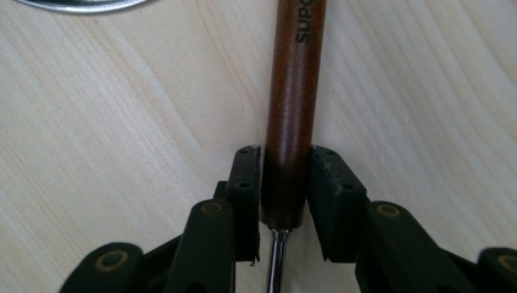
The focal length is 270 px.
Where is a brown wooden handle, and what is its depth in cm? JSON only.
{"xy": [300, 16], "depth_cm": 7.9}
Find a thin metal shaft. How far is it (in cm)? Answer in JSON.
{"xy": [281, 235], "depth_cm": 9.2}
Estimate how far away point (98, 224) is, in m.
0.116
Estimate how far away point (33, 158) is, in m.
0.113
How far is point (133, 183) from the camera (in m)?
0.114
